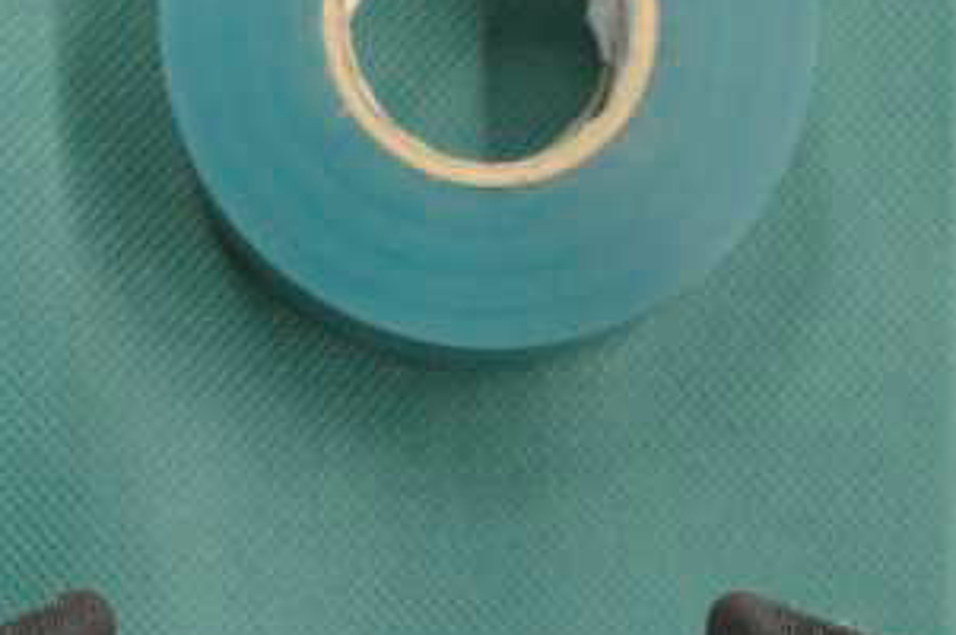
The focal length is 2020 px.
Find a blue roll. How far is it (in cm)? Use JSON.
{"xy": [443, 255], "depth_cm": 21.9}
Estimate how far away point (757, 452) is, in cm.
23.7
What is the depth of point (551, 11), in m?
0.239
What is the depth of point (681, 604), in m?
0.236
